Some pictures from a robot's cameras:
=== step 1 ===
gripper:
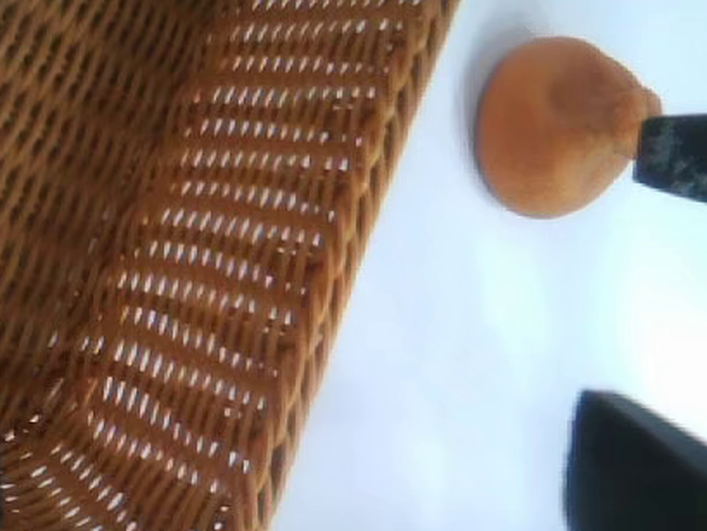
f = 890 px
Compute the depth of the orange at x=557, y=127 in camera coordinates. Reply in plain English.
The orange at x=557, y=127 sits 405 millimetres from the camera.

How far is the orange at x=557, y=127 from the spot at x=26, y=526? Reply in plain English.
Between the orange at x=557, y=127 and the spot at x=26, y=526, the distance is 280 millimetres.

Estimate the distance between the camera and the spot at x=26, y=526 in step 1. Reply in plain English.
The estimated depth of the spot at x=26, y=526 in step 1 from the camera is 232 millimetres.

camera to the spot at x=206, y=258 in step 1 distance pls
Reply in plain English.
The distance between the lens and the spot at x=206, y=258 in step 1 is 260 millimetres.

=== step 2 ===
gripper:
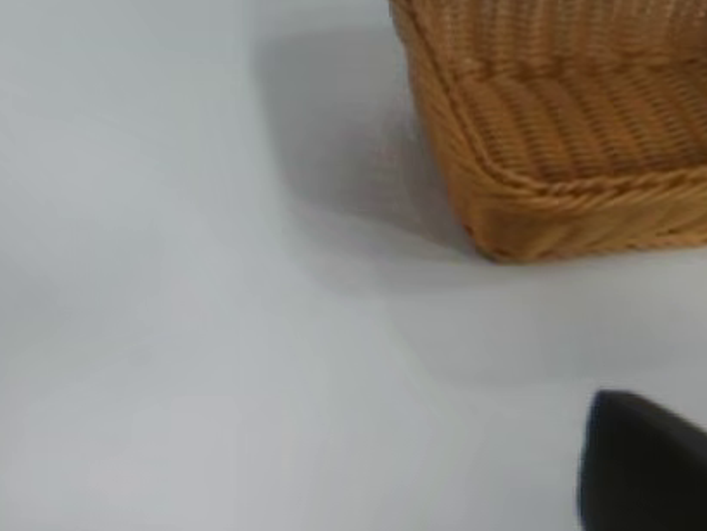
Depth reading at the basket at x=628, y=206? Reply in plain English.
Measured from the camera, the basket at x=628, y=206 is 400 millimetres away.

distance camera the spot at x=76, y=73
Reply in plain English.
The depth of the spot at x=76, y=73 is 526 millimetres.

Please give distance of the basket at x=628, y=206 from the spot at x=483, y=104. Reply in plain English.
Taking depth into account, the basket at x=628, y=206 and the spot at x=483, y=104 are 147 millimetres apart.

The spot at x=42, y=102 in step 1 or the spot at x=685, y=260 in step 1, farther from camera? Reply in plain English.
Between the spot at x=42, y=102 in step 1 and the spot at x=685, y=260 in step 1, the greater distance from the camera belongs to the spot at x=685, y=260 in step 1.

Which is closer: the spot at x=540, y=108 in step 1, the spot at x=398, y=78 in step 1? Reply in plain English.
Looking at the spot at x=540, y=108 in step 1 and the spot at x=398, y=78 in step 1, the camera sits closer to the spot at x=398, y=78 in step 1.

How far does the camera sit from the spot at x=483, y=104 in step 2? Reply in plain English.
The spot at x=483, y=104 in step 2 lies at roughly 523 millimetres from the camera.

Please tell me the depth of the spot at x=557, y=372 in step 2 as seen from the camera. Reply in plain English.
In camera coordinates, the spot at x=557, y=372 in step 2 has a depth of 443 millimetres.

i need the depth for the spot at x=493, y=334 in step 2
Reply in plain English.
The spot at x=493, y=334 in step 2 lies at roughly 452 millimetres from the camera.

